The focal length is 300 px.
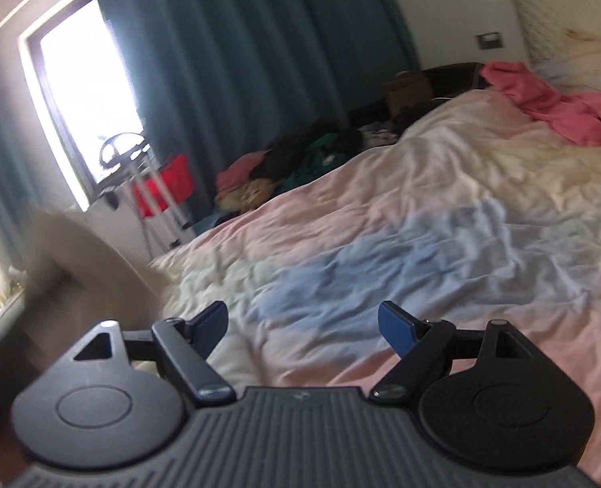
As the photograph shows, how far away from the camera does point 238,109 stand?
59.92 inches

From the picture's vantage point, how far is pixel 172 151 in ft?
4.878

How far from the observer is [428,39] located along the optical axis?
145.5 centimetres

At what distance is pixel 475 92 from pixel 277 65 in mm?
1180

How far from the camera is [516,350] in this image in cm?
6.8

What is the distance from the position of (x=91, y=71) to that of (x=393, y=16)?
6.554 ft

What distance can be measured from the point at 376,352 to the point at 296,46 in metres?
1.727

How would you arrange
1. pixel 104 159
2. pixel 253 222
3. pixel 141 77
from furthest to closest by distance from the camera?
1. pixel 141 77
2. pixel 104 159
3. pixel 253 222

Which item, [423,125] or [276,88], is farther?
[276,88]

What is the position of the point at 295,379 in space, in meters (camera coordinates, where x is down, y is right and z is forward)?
(0.142, -0.006, 0.291)

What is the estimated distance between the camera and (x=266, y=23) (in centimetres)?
135.8

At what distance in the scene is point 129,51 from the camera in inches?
47.41

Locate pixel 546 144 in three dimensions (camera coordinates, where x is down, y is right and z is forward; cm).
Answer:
(-21.6, 54.3, 46.6)

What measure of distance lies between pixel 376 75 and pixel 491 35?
802 millimetres

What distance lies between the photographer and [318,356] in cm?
30.3

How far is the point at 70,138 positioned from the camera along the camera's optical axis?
1.440 metres

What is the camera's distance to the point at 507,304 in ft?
0.857

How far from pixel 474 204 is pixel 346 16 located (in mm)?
1681

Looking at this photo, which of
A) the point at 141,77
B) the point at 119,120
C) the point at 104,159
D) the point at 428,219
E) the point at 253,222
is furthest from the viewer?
the point at 119,120

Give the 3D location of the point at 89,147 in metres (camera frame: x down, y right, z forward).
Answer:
(-0.621, -1.385, 1.528)

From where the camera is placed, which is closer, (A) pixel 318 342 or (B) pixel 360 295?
(A) pixel 318 342

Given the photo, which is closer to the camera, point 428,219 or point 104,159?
point 428,219

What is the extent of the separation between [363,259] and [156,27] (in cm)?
169.6
